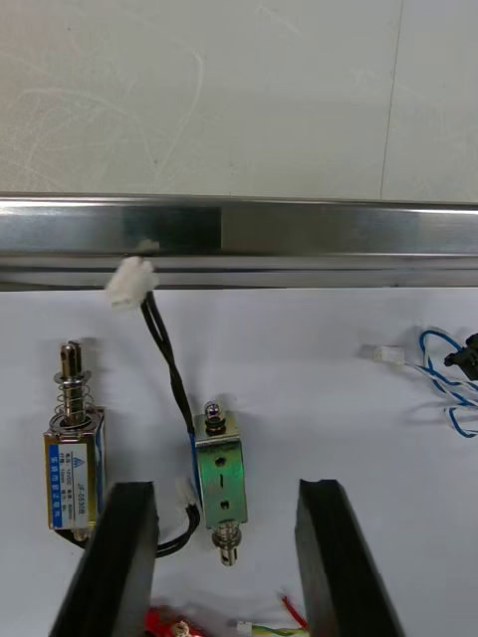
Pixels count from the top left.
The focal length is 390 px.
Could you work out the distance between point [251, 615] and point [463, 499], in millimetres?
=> 93
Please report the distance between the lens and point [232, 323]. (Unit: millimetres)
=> 119
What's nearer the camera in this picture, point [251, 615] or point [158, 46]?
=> point [158, 46]
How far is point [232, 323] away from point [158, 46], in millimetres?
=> 78
